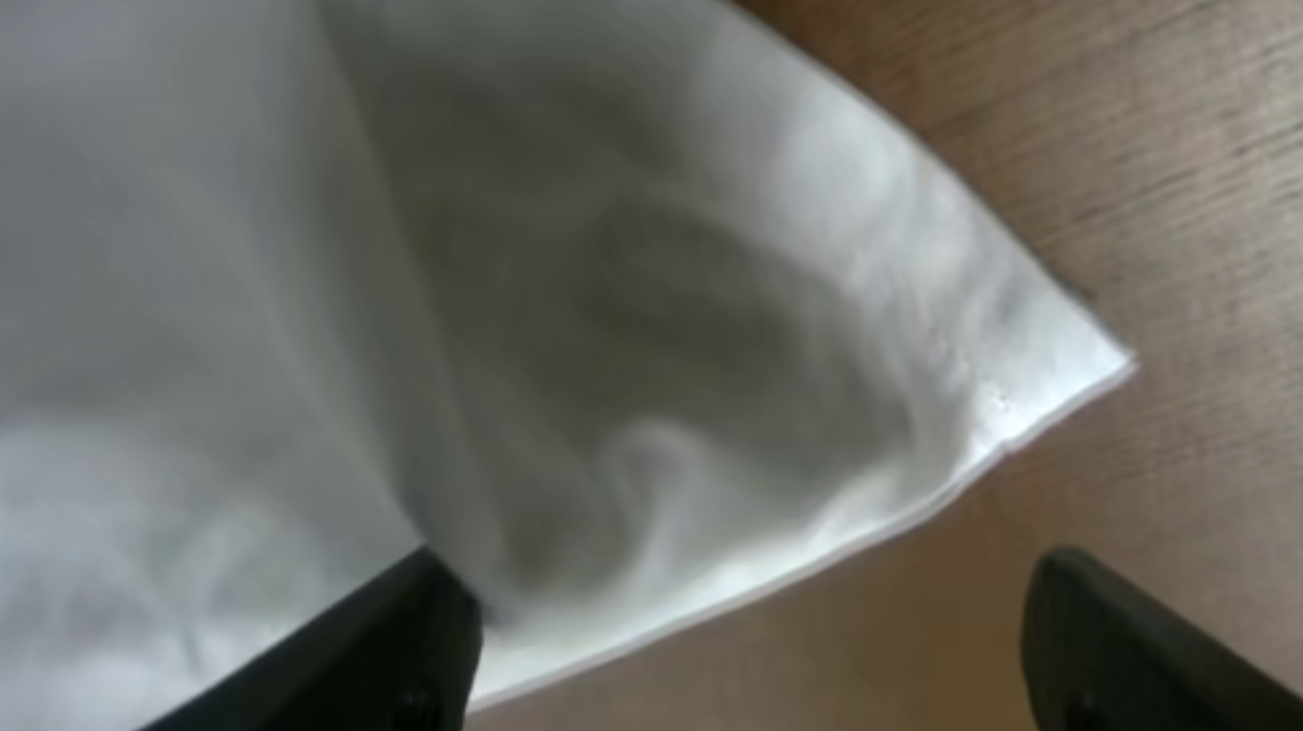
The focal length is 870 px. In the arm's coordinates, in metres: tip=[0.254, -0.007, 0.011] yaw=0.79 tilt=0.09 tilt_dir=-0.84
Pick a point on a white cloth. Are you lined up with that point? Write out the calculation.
White cloth: pixel (429, 248)
Going straight down, the gripper lands at: (750, 480)
Gap right in the image ≈ -0.036 m
Gap up in the image ≈ 0.031 m
Image right, in the arm's axes = (cos(yaw), sin(yaw)) = (cos(0.79), sin(0.79)) = (0.704, 0.710)
Image up, in the arm's axes = (-sin(yaw), cos(yaw)) = (-0.710, 0.704)
Move = gap right · image right + gap up · image up = -0.036 · (0.704, 0.710) + 0.031 · (-0.710, 0.704) = (-0.047, -0.004) m
Target = tip + move = (0.254, -0.007) + (-0.047, -0.004) = (0.207, -0.011) m
Distance to move = √((-0.047)² + (-0.004)²) = 0.047 m
Lined up (within 0.02 m)? 0.047 ≥ 0.02, so no
